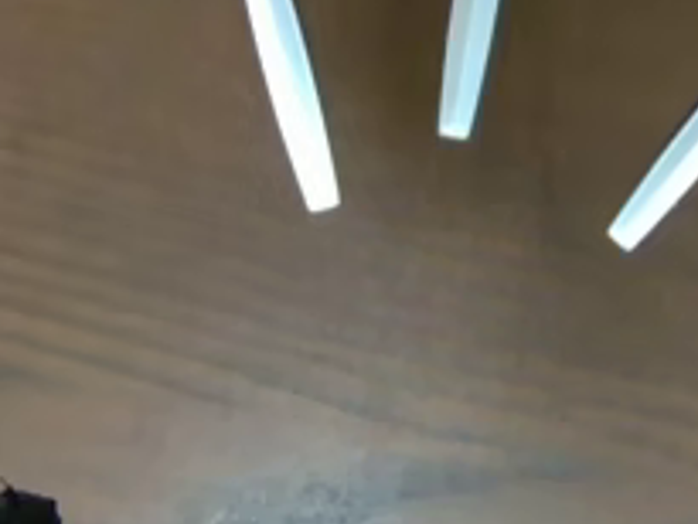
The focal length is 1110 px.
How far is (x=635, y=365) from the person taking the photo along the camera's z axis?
0.283 meters

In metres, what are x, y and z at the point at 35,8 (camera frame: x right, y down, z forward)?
(-0.078, -0.065, 0.297)

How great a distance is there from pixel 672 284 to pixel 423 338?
6.6cm

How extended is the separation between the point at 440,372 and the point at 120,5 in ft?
0.409

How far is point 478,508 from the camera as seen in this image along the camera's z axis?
0.288 meters

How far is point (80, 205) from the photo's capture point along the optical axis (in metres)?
0.297

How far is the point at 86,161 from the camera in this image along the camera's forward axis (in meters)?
0.297

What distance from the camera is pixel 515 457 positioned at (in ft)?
0.940

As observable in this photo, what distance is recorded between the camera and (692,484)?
0.923ft

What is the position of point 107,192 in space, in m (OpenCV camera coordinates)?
(-0.059, -0.018, 0.296)

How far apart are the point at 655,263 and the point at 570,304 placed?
0.97 inches

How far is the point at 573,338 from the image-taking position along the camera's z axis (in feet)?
0.933

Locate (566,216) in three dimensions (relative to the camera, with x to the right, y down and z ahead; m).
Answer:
(0.057, -0.012, 0.284)

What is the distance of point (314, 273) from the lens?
29.1 centimetres

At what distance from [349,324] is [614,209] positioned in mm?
74

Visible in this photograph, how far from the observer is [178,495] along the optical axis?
0.296 metres

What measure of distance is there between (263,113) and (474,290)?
0.071 m

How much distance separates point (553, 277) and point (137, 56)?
0.120m
